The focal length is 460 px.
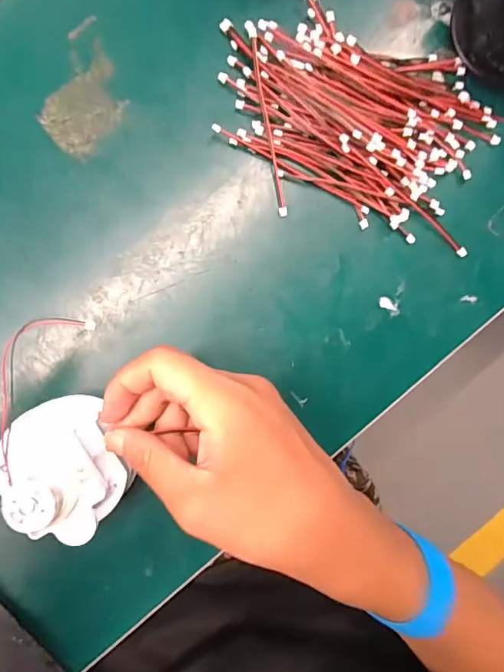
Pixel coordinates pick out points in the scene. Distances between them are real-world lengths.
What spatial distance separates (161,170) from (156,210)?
0.95 inches

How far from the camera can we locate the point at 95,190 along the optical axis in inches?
11.16

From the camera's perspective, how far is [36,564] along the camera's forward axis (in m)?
0.286

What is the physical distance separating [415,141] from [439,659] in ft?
0.971

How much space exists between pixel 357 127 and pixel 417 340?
0.136 metres

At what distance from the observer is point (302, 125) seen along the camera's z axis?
0.282 meters

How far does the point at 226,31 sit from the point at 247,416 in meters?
0.233

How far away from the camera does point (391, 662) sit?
26.3 cm

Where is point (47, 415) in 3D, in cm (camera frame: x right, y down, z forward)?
(-11.4, 4.4, 25.4)

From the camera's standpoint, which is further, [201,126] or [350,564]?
[201,126]

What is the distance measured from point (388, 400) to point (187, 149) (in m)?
0.202

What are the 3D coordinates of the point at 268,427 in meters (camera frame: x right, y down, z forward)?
(0.007, 0.039, 0.198)

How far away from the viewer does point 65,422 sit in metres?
0.255

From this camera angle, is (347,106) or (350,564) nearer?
(350,564)

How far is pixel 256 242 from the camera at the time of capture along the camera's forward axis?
293 millimetres

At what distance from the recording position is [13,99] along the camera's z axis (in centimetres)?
27.4

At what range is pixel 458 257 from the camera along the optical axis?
0.299 meters

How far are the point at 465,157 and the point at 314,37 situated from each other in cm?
11.8

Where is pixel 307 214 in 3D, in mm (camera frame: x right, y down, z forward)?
(35, -76, 292)

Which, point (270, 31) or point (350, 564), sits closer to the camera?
point (350, 564)

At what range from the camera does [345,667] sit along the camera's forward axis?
266 millimetres
